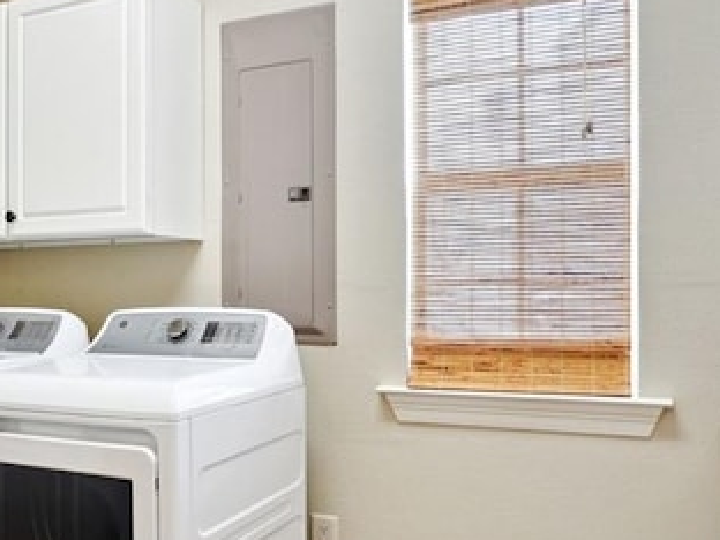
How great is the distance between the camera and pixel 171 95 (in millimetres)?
2218

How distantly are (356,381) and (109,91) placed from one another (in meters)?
1.14

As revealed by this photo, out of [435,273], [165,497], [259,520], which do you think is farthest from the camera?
[435,273]

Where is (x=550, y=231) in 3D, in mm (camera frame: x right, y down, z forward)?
(493, -100, 2045)

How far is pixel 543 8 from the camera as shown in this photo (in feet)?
6.79

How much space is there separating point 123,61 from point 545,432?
1.59m

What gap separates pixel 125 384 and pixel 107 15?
1.21 metres

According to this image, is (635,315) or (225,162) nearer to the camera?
(635,315)

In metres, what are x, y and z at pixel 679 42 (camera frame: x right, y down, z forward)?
(0.78, -0.57, 1.98)

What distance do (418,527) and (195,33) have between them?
1.68 meters

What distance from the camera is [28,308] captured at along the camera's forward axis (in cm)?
250

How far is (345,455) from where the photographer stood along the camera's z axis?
2194mm

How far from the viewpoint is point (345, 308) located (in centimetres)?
222

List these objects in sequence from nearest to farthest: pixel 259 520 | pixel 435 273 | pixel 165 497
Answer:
pixel 165 497 → pixel 259 520 → pixel 435 273

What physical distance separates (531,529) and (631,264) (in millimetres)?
749

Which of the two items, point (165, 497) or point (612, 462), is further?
point (612, 462)

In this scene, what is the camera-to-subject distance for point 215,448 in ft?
5.20

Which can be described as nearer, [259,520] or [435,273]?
[259,520]

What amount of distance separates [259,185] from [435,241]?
23.2 inches

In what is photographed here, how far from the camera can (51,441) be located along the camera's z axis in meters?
1.52

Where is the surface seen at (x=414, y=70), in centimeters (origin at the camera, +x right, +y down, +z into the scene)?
(14, -58, 217)

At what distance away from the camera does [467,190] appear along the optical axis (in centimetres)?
211

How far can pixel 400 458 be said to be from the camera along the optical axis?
7.05 ft
